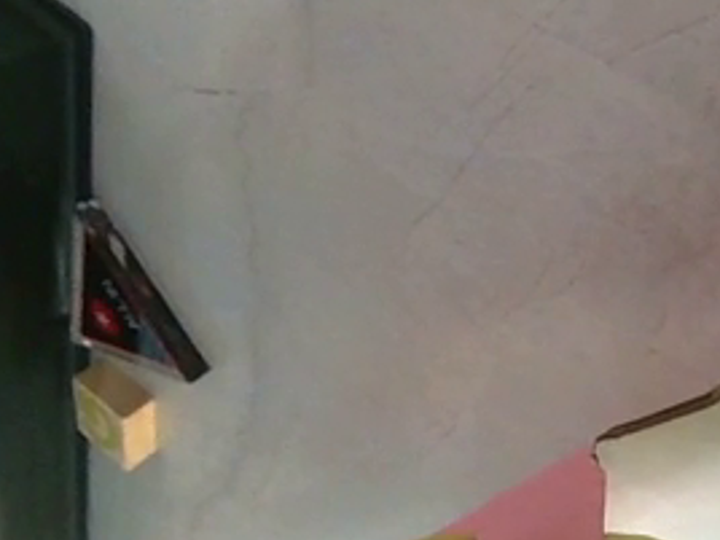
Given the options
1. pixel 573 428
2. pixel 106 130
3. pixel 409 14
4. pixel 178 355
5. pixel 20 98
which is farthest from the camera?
pixel 178 355

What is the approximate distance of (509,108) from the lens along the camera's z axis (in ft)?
0.744

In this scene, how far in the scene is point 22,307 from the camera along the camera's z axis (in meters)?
0.387

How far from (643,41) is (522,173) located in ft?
0.155

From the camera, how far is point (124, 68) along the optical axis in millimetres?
321

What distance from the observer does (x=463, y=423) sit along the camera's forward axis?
29.0 centimetres

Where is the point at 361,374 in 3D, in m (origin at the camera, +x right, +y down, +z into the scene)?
(0.001, 0.030, 0.313)

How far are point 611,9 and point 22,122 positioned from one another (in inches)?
7.83

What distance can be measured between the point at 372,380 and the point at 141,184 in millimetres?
100

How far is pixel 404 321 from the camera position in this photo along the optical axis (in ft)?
0.943

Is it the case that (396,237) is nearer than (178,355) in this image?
Yes

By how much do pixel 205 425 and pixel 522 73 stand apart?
0.219m

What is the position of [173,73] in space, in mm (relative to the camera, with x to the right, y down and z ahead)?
(-52, -56, 306)

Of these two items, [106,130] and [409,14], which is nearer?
[409,14]

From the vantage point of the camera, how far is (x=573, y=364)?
25.0 centimetres

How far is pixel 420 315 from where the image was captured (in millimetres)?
281

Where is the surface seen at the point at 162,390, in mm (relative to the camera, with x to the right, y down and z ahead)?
(-70, 43, 404)

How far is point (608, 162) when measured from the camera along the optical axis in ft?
0.704

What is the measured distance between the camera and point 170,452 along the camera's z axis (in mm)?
425

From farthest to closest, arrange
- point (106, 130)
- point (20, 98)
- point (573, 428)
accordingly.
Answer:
point (106, 130) → point (20, 98) → point (573, 428)

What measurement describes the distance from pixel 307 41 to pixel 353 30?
17mm

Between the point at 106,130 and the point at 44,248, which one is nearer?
the point at 106,130

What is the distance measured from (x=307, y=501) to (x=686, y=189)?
20.7 cm
